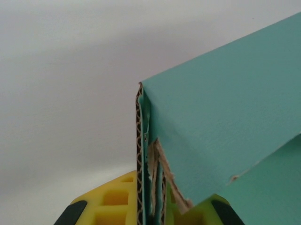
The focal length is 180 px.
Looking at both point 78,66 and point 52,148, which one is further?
point 78,66

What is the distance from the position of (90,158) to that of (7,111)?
9.8 cm

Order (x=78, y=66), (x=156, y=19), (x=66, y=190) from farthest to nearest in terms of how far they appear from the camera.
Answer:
(x=156, y=19), (x=78, y=66), (x=66, y=190)

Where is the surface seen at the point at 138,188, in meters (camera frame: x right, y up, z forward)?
(-0.004, -0.030, 0.072)

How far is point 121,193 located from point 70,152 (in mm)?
138

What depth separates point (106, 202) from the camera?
67 mm

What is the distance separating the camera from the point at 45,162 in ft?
0.591

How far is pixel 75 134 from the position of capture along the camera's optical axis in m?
0.196

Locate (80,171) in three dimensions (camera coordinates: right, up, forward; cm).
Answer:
(-6.9, -6.0, 18.5)

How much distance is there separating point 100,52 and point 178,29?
0.129 meters

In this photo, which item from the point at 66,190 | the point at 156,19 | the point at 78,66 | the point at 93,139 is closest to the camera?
the point at 66,190

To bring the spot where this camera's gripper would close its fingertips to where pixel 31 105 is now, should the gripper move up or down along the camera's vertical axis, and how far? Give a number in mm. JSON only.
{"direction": "up", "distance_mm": 42}

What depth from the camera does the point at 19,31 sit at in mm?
220

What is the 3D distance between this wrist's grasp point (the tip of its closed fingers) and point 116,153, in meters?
0.113

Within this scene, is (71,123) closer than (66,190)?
No

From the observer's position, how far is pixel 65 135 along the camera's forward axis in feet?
0.634

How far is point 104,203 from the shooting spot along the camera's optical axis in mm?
65

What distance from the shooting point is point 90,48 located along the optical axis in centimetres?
23.6

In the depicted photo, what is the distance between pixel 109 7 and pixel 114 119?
17.1cm

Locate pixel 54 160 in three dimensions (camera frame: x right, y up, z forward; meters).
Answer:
(-0.094, -0.048, 0.183)

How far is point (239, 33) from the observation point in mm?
316

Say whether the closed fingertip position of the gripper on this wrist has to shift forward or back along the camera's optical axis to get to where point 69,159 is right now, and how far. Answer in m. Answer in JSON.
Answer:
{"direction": "forward", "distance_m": 0.094}

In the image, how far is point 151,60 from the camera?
0.252m

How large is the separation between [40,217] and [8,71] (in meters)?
0.156

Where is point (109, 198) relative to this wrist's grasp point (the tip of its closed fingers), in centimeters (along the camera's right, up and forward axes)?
(-1.7, 0.2, -2.3)

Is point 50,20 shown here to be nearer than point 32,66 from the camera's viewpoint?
No

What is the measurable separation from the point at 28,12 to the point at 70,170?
0.206m
